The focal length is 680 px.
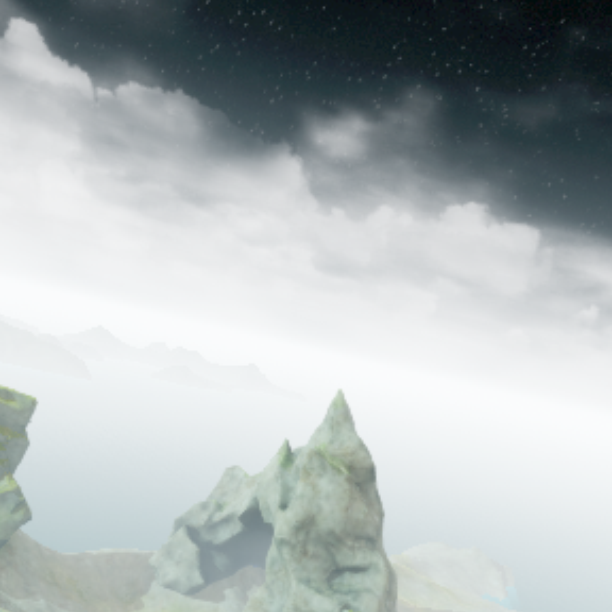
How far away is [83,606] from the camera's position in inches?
3025

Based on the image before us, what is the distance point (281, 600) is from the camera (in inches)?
2848

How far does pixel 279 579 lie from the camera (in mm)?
73257

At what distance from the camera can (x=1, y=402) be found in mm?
79062

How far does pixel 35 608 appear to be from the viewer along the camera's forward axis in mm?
70764

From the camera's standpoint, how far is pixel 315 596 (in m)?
70.1

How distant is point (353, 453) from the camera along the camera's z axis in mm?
76911

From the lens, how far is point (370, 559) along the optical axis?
7406 centimetres
